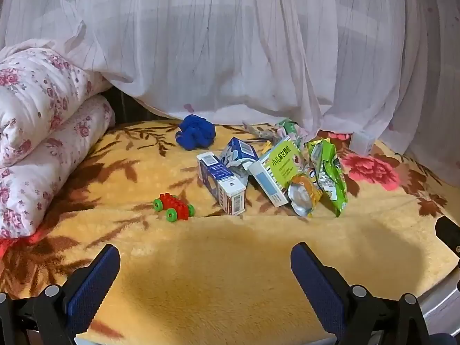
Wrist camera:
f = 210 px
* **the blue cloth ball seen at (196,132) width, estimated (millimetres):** 95
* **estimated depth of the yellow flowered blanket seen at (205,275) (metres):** 0.217
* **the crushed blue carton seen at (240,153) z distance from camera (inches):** 14.5
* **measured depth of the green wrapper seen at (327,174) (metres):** 0.325
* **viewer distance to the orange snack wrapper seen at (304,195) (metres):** 0.298
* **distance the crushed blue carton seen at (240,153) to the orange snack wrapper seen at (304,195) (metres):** 0.133
